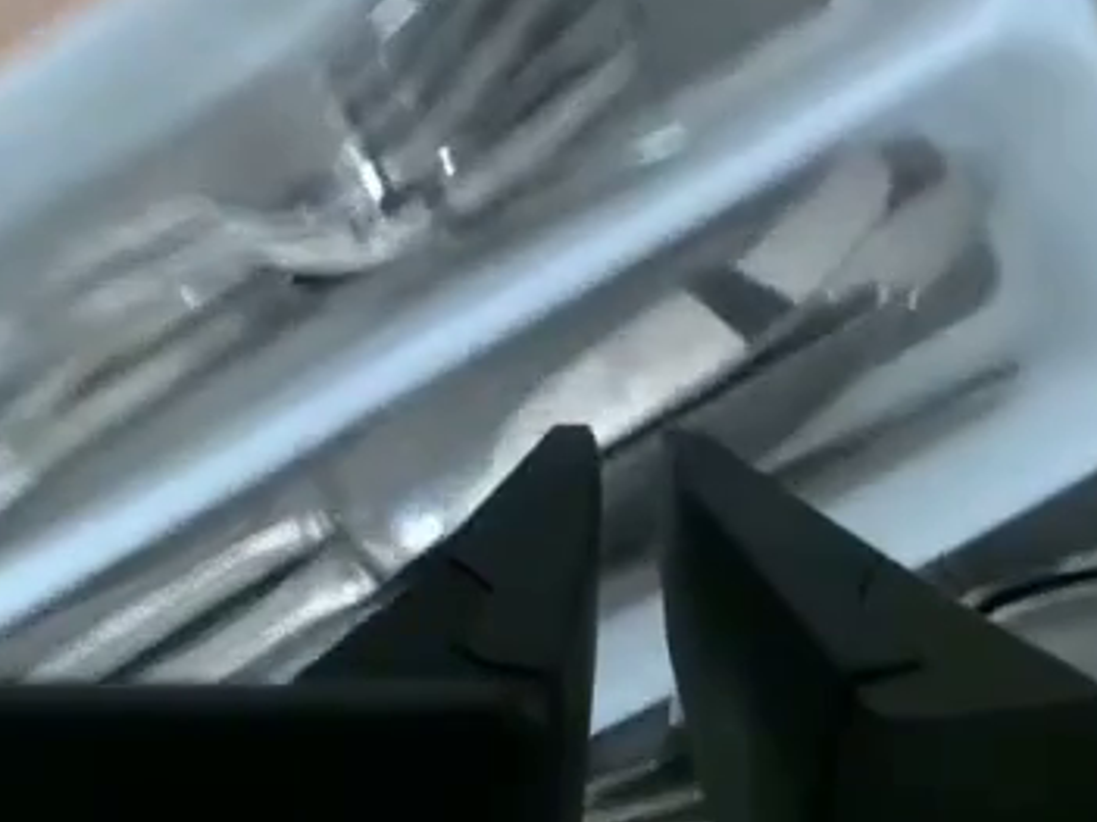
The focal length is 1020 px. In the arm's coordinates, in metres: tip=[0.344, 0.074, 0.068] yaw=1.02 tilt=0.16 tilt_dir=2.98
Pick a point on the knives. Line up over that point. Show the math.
Knives: pixel (701, 373)
Going straight down, the gripper lands at: (627, 325)
Gap right in the picture ≈ 0.012 m
Gap up in the picture ≈ -0.009 m
Picture right, in the arm's axes = (cos(yaw), sin(yaw)) = (cos(1.02), sin(1.02)) = (0.523, 0.852)
Picture up, in the arm's axes = (-sin(yaw), cos(yaw)) = (-0.852, 0.523)
Move = gap right × picture right + gap up × picture up = 0.012 × (0.523, 0.852) + (-0.009) × (-0.852, 0.523) = (0.014, 0.006) m
Goal = tip + move = (0.344, 0.074) + (0.014, 0.006) = (0.358, 0.080) m
Distance to move = √(0.014² + 0.006²) = 0.015 m
Lined up to begin with (within 0.02 m)? 0.015 < 0.02, so yes
